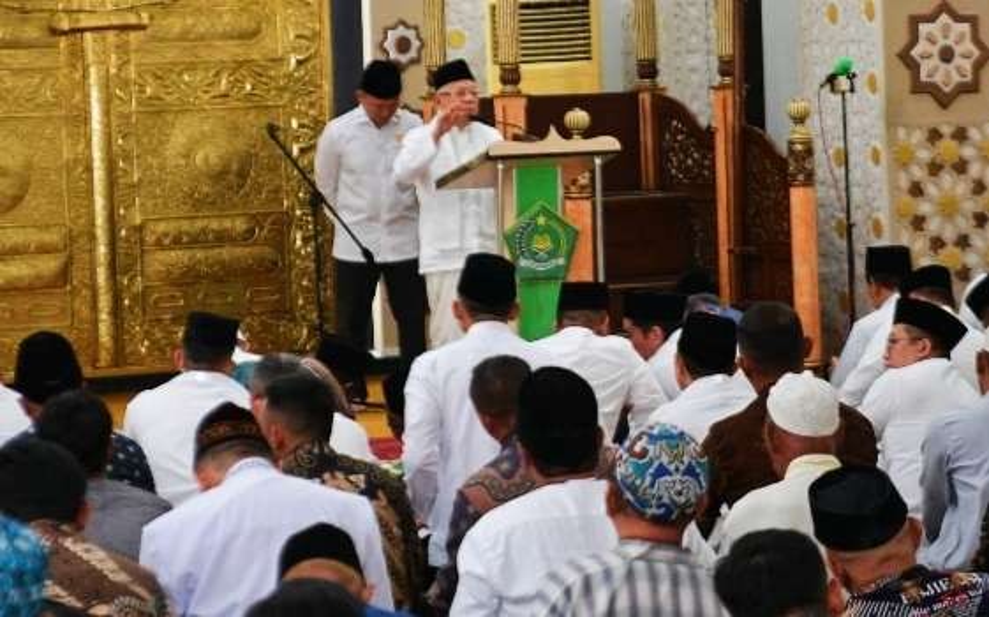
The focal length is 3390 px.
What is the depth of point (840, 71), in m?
18.64
